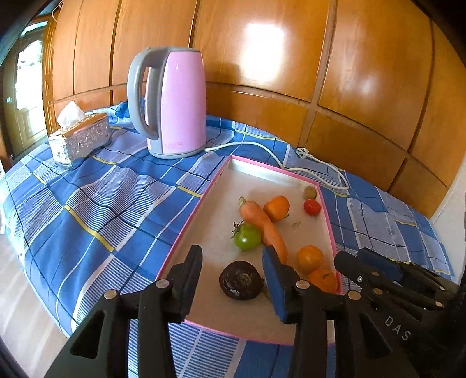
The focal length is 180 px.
If the image were flipped only top to bottom, which side of the pink kettle would the red tomato near (311, 206) be on, left or right?
right
If the blue checked cloth near (96, 227) swapped spots with whatever lies at the centre of the frame, would the centre item head left or right?
left
If this photo were cut into a left photo and a right photo, which one, left or right, would the blue checked cloth near (96, 227) mostly be missing from?
right
For a loop over y counting up from 0 in top-left-origin pixel coordinates, which is reached first, the pink kettle or the red tomato near (311, 206)?
the pink kettle
Scanning the photo from top to bottom, which of the pink kettle or the green tomato near (246, 238) would you reach last?
the green tomato
If a crop mistakenly cut the part of the glittery tissue box near (83, 142) out of the photo, which half was removed, left or right?
left
